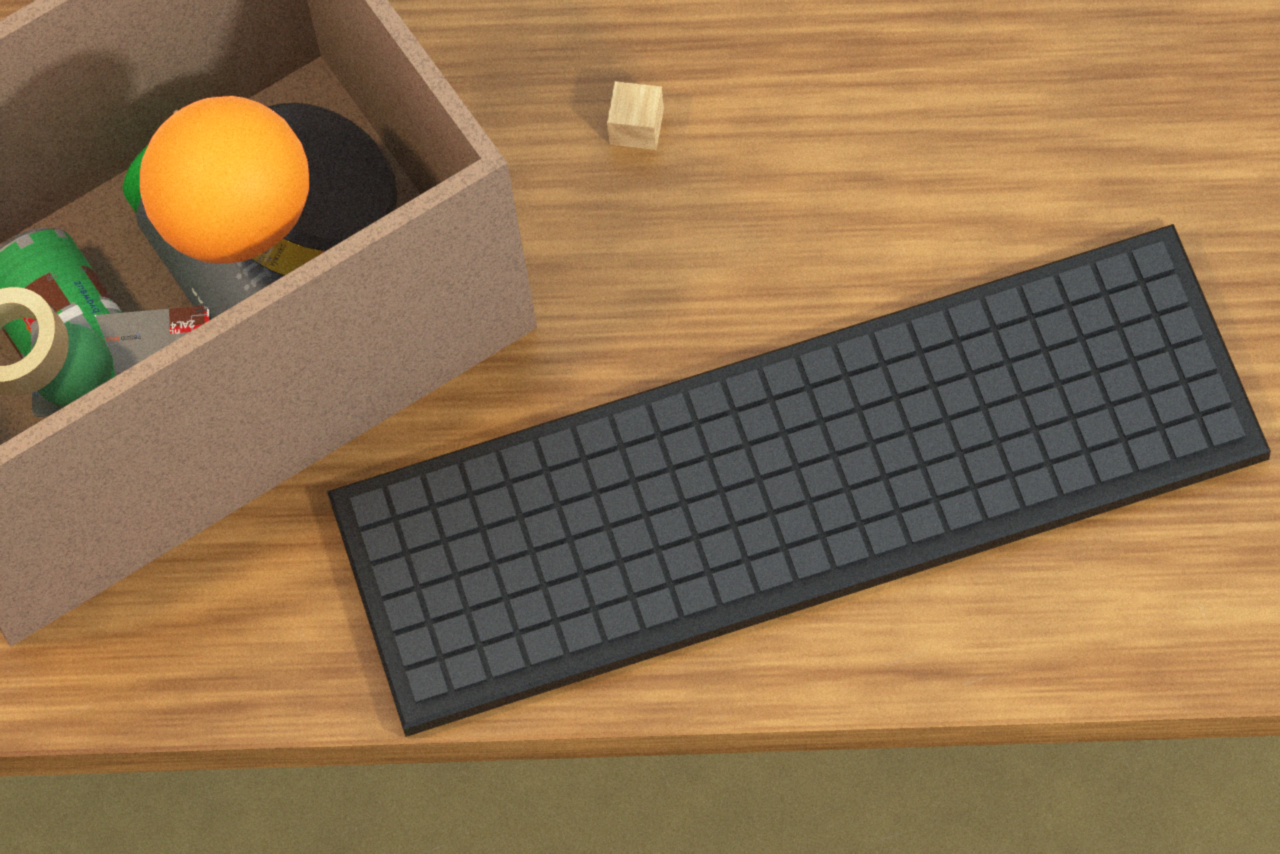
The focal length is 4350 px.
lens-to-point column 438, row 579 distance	2.07 m
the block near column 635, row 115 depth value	2.16 m
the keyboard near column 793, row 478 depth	2.08 m
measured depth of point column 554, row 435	2.10 m
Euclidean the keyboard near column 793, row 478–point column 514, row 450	0.14 m
